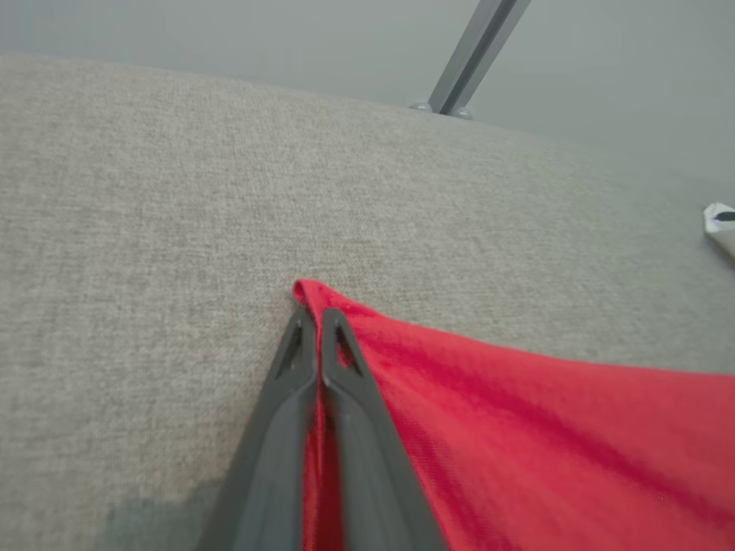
camera depth of pixel (656, 30):
0.534 m.
greater camera distance (pixel (4, 203), pixel (472, 195)):
Pixel (472, 195).
depth of pixel (213, 272):
0.100 m.
